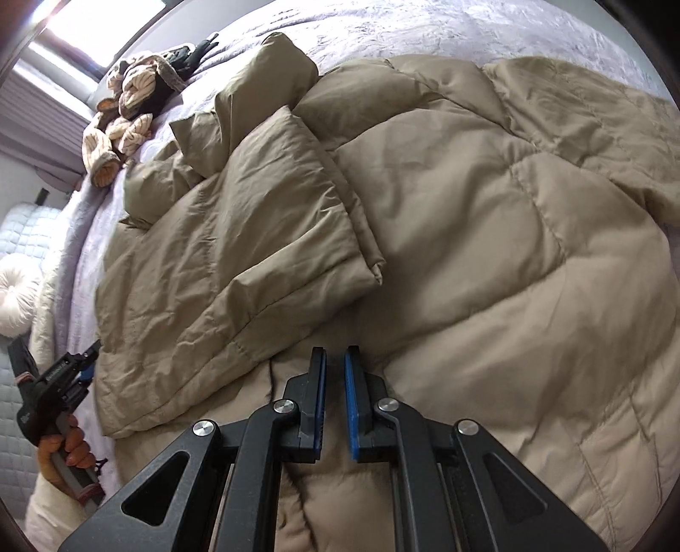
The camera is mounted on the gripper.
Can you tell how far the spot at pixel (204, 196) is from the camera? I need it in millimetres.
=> 166
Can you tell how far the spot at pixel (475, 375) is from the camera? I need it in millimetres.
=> 83
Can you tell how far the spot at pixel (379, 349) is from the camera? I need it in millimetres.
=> 107
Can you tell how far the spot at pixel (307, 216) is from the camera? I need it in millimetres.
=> 114
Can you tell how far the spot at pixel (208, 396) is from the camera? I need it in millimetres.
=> 129
